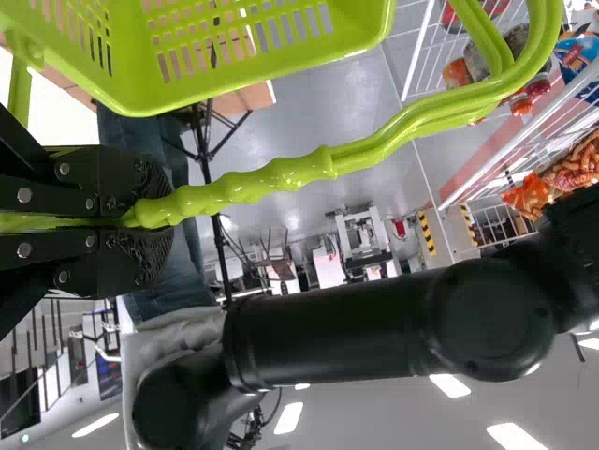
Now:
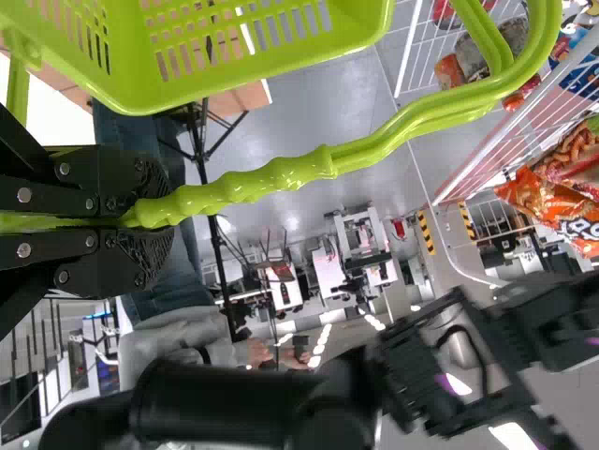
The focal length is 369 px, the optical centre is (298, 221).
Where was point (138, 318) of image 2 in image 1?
[140, 318]
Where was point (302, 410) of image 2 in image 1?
moved
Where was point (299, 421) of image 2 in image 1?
moved
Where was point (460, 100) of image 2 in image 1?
moved
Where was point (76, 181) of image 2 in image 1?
on the gripper
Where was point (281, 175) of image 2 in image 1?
moved
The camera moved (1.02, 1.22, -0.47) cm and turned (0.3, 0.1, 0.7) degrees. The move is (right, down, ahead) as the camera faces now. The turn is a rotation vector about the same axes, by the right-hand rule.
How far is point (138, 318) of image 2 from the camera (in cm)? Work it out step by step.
In image 1: (140, 318)
Lens distortion: small
Without the rotation = (140, 318) rotated by (-0.3, -0.1, -0.7) degrees = (140, 322)
Disparity in y = 322 - 318 = 4 px, too small to triangulate
Depth by eye ≈ 115.4 cm
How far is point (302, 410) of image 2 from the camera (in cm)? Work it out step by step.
In image 1: it moved, so can't triangulate
Depth by eye ≈ 30.3 cm
